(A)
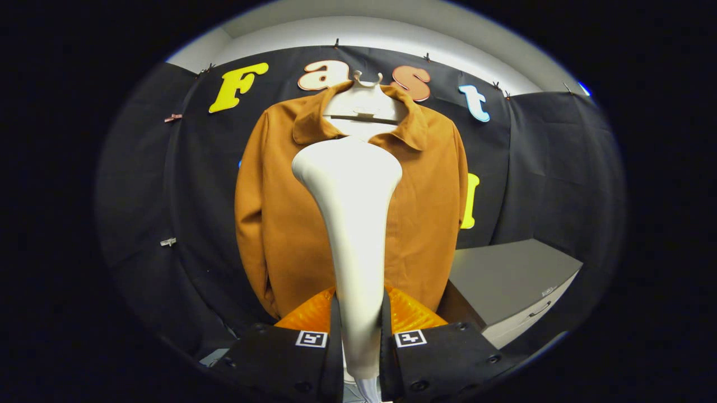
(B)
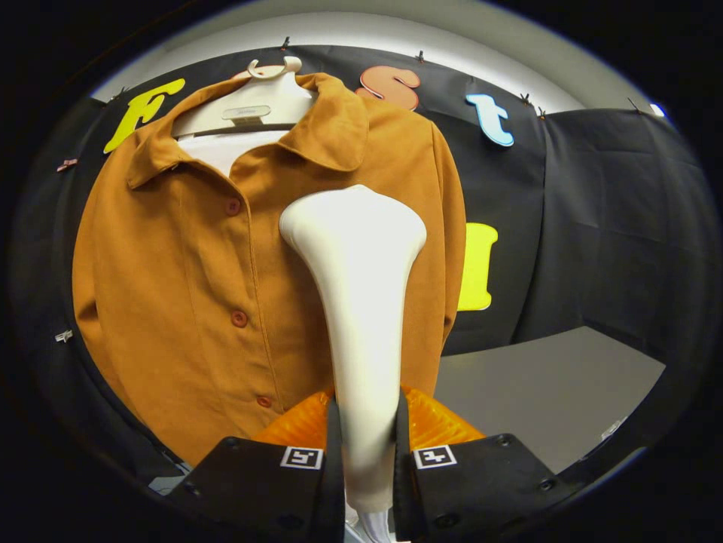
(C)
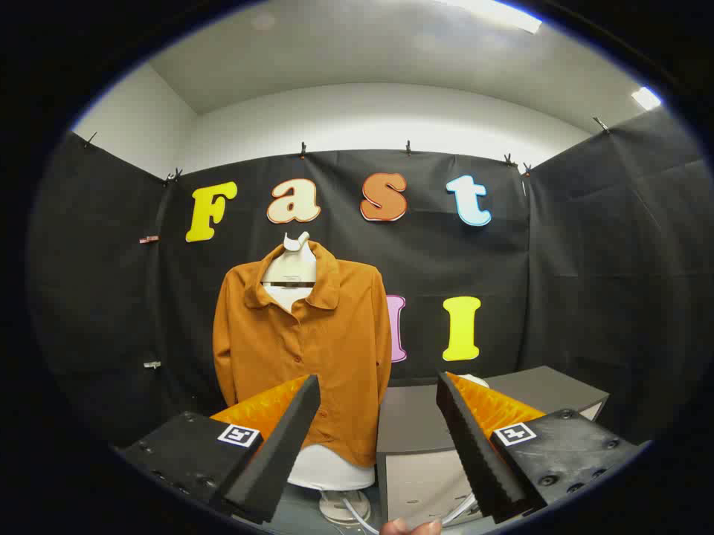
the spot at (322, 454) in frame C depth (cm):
42.1
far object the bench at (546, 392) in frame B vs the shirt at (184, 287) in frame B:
bench
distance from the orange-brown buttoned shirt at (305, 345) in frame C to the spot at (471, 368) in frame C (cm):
78.3
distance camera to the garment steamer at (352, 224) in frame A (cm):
11.0
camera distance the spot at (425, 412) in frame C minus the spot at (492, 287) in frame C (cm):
-49.8
